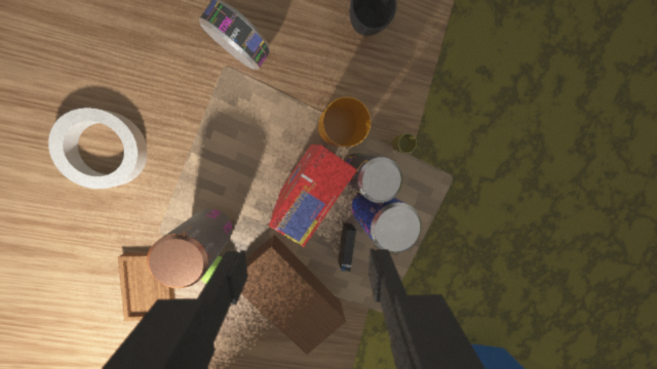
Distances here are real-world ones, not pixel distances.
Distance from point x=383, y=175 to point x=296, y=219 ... 115 mm
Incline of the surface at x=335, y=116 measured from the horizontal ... 0 degrees
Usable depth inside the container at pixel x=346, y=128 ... 79 mm
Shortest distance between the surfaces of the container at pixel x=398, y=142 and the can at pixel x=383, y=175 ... 44 mm
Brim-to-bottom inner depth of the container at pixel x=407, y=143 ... 25 mm
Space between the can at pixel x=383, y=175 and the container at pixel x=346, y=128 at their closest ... 17 mm
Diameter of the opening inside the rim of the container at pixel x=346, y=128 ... 61 mm
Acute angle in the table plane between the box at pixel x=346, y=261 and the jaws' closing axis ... 82 degrees
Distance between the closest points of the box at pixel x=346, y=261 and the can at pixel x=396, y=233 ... 10 mm
